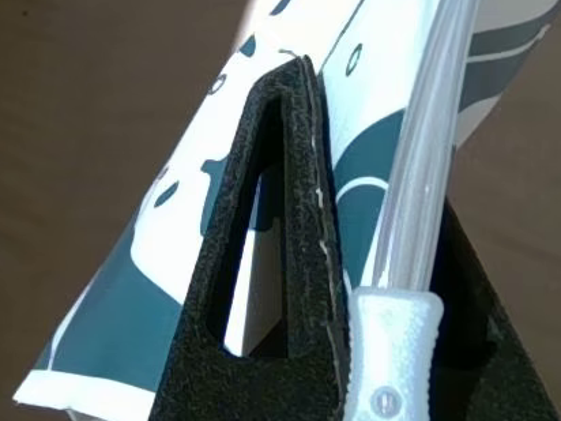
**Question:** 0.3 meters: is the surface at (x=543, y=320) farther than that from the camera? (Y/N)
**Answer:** N

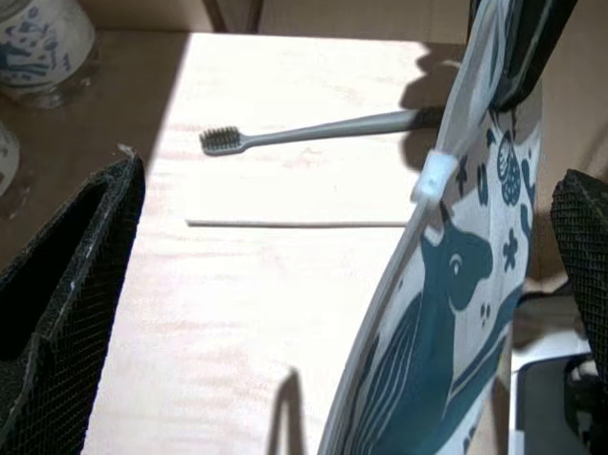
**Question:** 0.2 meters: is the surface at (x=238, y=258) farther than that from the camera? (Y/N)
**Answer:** Y

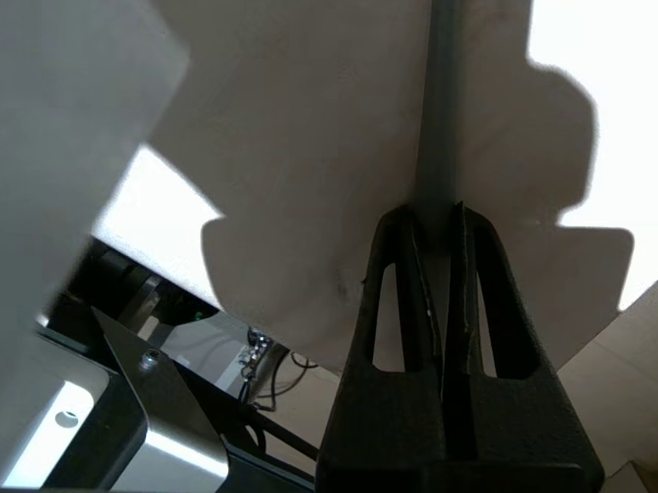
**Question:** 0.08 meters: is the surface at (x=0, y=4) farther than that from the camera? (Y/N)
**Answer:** Y

